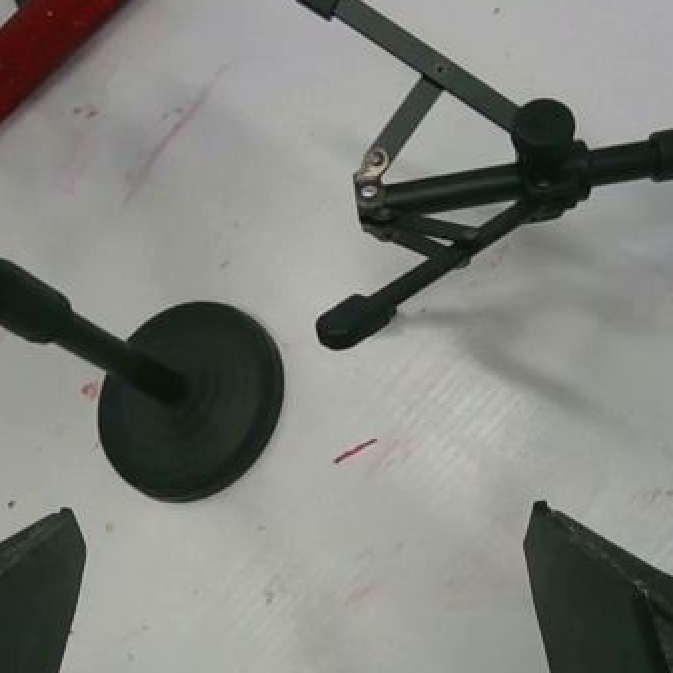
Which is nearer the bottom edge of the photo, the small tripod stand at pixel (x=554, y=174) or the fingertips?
the fingertips
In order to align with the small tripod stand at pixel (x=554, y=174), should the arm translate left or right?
right
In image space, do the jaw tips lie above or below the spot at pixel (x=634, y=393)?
below
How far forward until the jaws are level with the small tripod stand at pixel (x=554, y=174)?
17.0 cm
